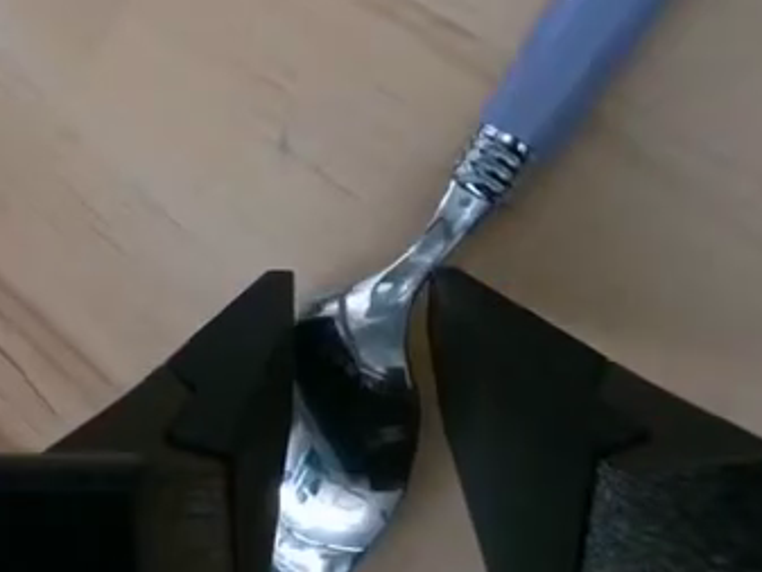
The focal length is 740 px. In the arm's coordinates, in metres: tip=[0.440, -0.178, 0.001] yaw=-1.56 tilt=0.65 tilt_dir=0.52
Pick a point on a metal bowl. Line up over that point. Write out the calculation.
Metal bowl: at (340, 421)
Where the gripper would land: (371, 306)
Error right in the picture ~ -0.002 m
Error up in the picture ~ -0.016 m
Picture right, in the arm's axes = (cos(yaw), sin(yaw)) = (cos(-1.56), sin(-1.56)) = (0.011, -1.000)
Picture up, in the arm's axes = (-sin(yaw), cos(yaw)) = (1.000, 0.011)
Move = error right * picture right + error up * picture up = -0.002 * (0.011, -1.000) + (-0.016) * (1.000, 0.011) = (-0.016, 0.002) m
Target = tip + move = (0.440, -0.178) + (-0.016, 0.002) = (0.424, -0.176) m
Length of the move = sqrt((-0.016)**2 + 0.002**2) = 0.016 m
Already lined up (within 0.02 m)? 0.016 < 0.02, so yes
